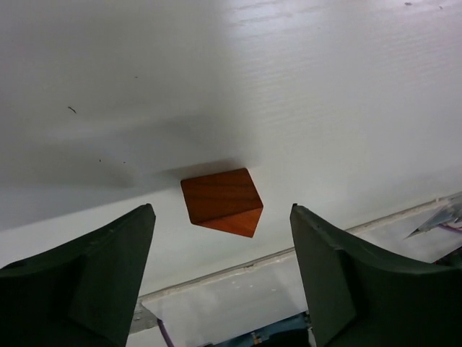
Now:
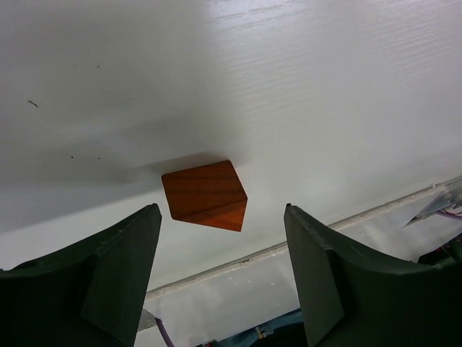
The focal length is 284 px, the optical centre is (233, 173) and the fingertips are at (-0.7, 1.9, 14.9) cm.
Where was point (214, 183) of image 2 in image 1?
[232, 190]
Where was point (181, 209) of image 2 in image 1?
[200, 214]
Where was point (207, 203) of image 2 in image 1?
[225, 209]
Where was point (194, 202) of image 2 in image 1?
[211, 209]
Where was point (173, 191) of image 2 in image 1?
[192, 196]
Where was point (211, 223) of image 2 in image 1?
[227, 229]
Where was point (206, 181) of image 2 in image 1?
[224, 188]
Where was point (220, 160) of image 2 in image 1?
[237, 168]
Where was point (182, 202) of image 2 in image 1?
[201, 208]
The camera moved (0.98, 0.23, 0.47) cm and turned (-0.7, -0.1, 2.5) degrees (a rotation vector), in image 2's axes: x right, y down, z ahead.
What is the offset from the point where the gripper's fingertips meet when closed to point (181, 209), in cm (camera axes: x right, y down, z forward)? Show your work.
Match in image 1: (200, 214)
Lens distortion: small
Corrected for the turn = (200, 214) rotated by (0.7, 0.1, -2.5) degrees = (202, 212)
Disparity in x = 202 - 181 = 21 px
Pixels from centre = 202 - 233 = -31 px
Depth = (focal length * move right - pixels from centre * move ahead) / disparity = (284 * 0.98 - (-31) * 0.47) / 21 = (278.32 - (-14.57)) / 21 = 292.89 / 21 = 13.9 cm
Right of the camera = (x - centre x) * depth / focal length = (181 - 233) * 13.9 / 284 = -2.5 cm
Down from the camera = (y - centre y) * depth / focal length = (209 - 173) * 13.9 / 284 = 1.8 cm
Offset = (right, down, depth) - fingertips = (-2.5, 1.8, 13.9) - (-0.7, 1.9, 14.9) = (-1.8, -0.1, -1.0) cm
Between the fingers? yes
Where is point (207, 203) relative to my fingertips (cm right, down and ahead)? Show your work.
Match in image 1: (225, 209)
Lens distortion: small
Corrected for the turn = (225, 209) rotated by (0.7, 0.1, -2.5) degrees = (227, 206)
Disparity in x = 227 - 207 = 20 px
Pixels from centre = 227 - 233 = -6 px
Depth = (focal length * move right - pixels from centre * move ahead) / disparity = (284 * 0.98 - (-6) * 0.47) / 20 = (278.32 - (-2.82)) / 20 = 281.14 / 20 = 14.1 cm
Right of the camera = (x - centre x) * depth / focal length = (207 - 233) * 14.1 / 284 = -1.3 cm
Down from the camera = (y - centre y) * depth / focal length = (203 - 173) * 14.1 / 284 = 1.5 cm
Offset = (right, down, depth) - fingertips = (-1.3, 1.5, 14.1) - (-0.7, 1.9, 14.9) = (-0.6, -0.4, -0.8) cm
Between the fingers? yes
